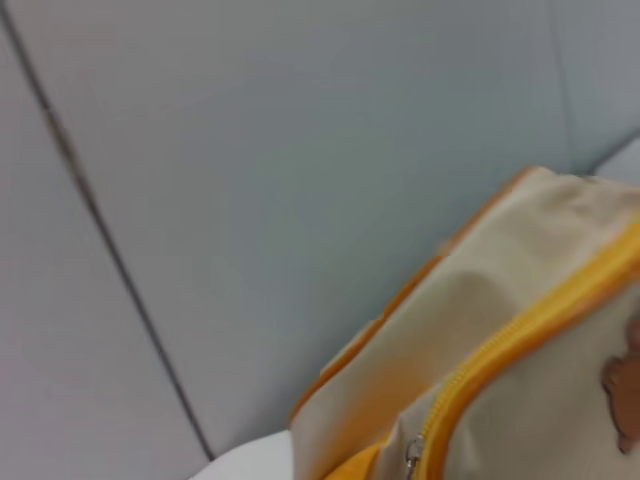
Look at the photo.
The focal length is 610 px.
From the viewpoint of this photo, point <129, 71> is 12.6in away.
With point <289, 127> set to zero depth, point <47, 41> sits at -3.3in.
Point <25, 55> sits 11.5in from the camera.
